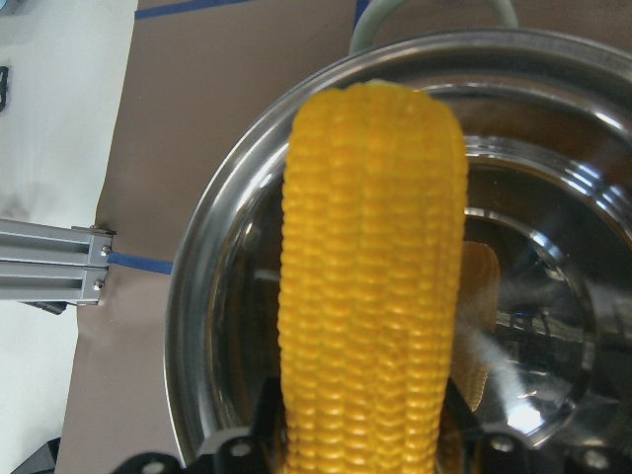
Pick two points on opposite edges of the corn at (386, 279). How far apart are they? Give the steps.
Physical span ≈ 4.9 cm
Endpoints: (282, 276), (457, 282)
Apparent span = √((457 − 282)² + (282 − 276)²) = 175 px
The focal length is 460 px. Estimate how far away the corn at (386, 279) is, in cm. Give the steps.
Depth = focal length × physical span ÷ apparent span = 460 × 4.9 ÷ 175 = 12.9 cm
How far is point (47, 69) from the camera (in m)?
0.58
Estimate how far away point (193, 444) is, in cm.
20.7
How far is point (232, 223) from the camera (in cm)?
22.3
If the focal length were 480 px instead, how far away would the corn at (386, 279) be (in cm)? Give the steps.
Depth = focal length × physical span ÷ apparent span = 480 × 4.9 ÷ 175 = 13.4 cm
